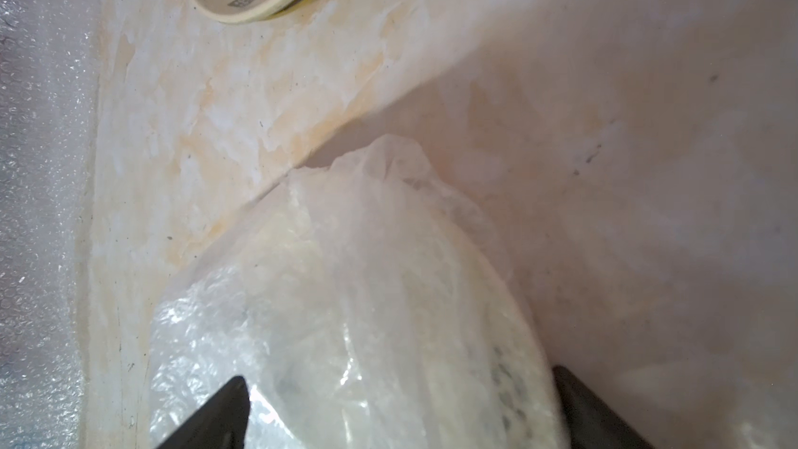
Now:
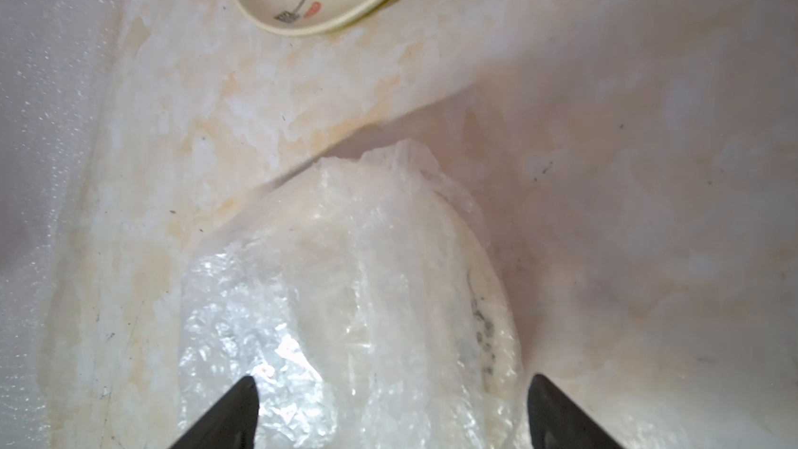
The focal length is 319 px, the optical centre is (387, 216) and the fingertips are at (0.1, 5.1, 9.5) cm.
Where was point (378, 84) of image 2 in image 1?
[358, 68]
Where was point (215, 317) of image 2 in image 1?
[185, 372]
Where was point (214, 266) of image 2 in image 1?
[179, 312]
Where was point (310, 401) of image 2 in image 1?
out of view
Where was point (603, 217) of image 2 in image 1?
[689, 220]
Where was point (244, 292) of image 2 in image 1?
[210, 344]
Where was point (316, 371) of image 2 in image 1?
[299, 443]
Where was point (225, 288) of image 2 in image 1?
[193, 337]
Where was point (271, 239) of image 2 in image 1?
[234, 279]
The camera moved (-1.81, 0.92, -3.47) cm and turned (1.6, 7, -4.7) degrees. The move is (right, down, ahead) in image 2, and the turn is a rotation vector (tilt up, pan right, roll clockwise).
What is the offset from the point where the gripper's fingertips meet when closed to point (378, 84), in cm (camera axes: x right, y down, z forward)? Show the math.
Match in image 1: (358, 68)
Lens distortion: small
With the camera's turn undone = (358, 68) rotated by (-1.6, -7, 4.7) degrees = (331, 73)
Parallax in x = 331 − 378 = -47 px
Pixels from centre = 331 − 387 = -56 px
Depth = (focal length × move right − pixels from centre × move ahead) / parallax = (319 × (-1.81) − (-56) × (-3.47)) / (-47) = (-577.39 − 194.32) / (-47) = -771.71 / (-47) = 16.4 cm
Right of the camera ≈ -0.5 cm
Down from the camera ≈ -6.3 cm
Offset = (right, down, depth) − fingertips = (-0.5, -6.3, 16.4) − (0.1, 5.1, 9.5) = (-0.6, -11.4, 6.9) cm
If I closed now, would that point be between the fingertips? no
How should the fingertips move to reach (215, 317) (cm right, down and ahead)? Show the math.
Match in image 1: (185, 372)
Lens distortion: small
With the camera's turn undone = (185, 372) rotated by (-1.6, -7, 4.7) degrees = (107, 378)
Parallax in x = 107 − 215 = -108 px
Pixels from centre = 107 − 387 = -280 px
Depth = (focal length × move right − pixels from centre × move ahead) / parallax = (319 × (-1.81) − (-280) × (-3.47)) / (-108) = (-577.39 − 971.6) / (-108) = -1548.99 / (-108) = 14.3 cm
Right of the camera ≈ -7.7 cm
Down from the camera ≈ 4.3 cm
Offset = (right, down, depth) − fingertips = (-7.7, 4.3, 14.3) − (0.1, 5.1, 9.5) = (-7.8, -0.8, 4.8) cm
If I closed now, would that point be between the fingertips? no
